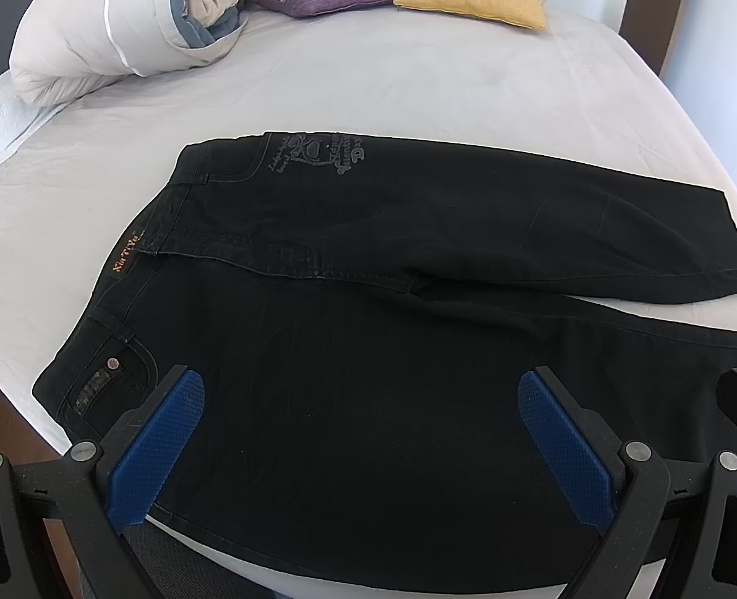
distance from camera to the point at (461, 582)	20.8 centimeters
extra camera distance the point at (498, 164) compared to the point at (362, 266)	7.0 centimeters
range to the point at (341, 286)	34.8 centimeters
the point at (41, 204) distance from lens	46.1 centimeters
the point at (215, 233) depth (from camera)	37.3 centimeters
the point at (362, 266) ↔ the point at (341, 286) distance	2.7 centimeters
